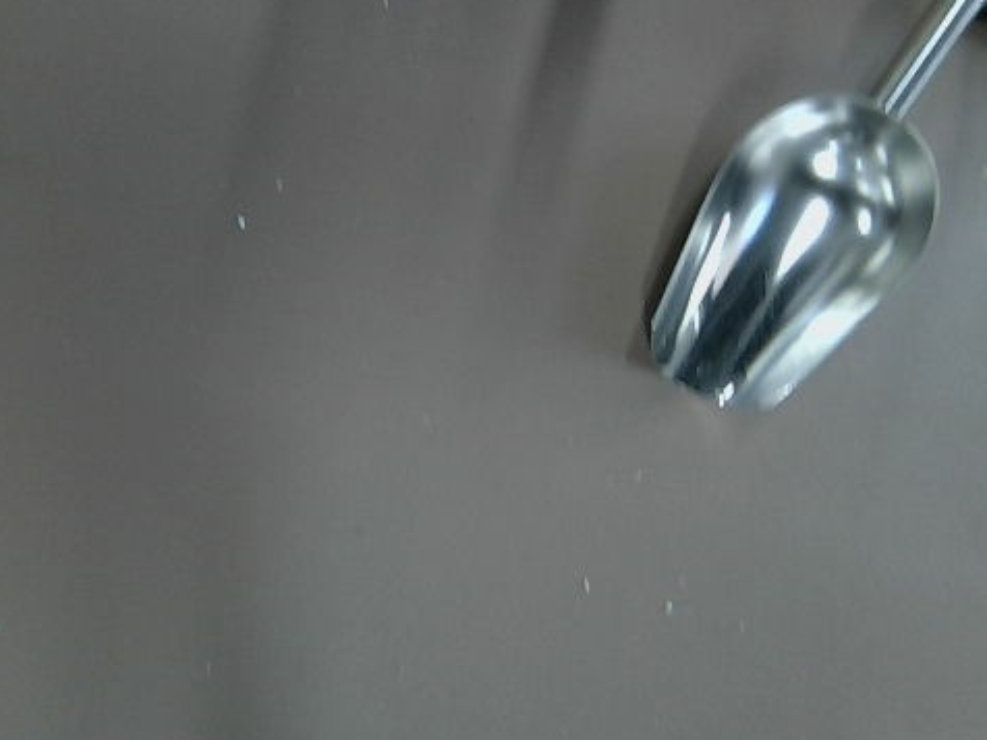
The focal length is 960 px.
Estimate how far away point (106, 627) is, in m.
0.409
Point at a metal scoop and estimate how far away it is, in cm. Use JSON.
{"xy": [813, 220], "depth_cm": 43.1}
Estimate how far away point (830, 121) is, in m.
0.432
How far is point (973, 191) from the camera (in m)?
0.471
